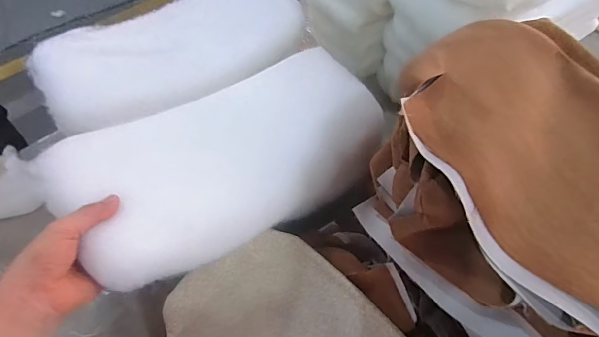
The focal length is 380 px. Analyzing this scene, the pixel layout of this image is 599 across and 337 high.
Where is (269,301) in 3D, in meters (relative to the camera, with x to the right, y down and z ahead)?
(-0.041, 0.181, 0.519)

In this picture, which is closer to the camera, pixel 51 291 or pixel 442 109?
pixel 51 291

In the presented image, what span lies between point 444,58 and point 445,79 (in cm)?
3.2

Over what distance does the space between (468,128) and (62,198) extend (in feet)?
1.53

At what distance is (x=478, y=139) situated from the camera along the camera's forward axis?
16.16 inches

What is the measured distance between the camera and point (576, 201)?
421 millimetres

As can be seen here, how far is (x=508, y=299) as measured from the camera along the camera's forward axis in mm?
408

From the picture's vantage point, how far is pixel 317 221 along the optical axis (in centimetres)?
57.2

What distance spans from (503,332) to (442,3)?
1.527ft

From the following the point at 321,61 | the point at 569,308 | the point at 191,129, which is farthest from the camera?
the point at 321,61

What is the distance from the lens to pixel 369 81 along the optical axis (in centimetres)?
86.7

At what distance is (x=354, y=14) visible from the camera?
2.452 ft

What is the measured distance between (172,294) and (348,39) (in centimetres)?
58.5

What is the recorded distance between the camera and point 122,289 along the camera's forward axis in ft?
1.36

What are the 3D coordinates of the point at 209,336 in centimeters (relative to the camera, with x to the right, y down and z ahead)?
(-11.9, 22.3, 50.6)

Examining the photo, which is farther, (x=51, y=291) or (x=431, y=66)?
(x=431, y=66)

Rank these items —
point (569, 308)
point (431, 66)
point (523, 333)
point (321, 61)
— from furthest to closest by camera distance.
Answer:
point (321, 61)
point (431, 66)
point (523, 333)
point (569, 308)

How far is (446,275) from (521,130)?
18.7 cm

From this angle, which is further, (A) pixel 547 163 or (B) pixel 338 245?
(B) pixel 338 245

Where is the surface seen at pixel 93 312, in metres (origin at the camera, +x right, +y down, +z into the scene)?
(-0.340, 0.238, 0.630)

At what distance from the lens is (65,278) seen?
1.283ft

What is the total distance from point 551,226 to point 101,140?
0.54 metres

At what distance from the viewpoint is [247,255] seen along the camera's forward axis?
0.53m
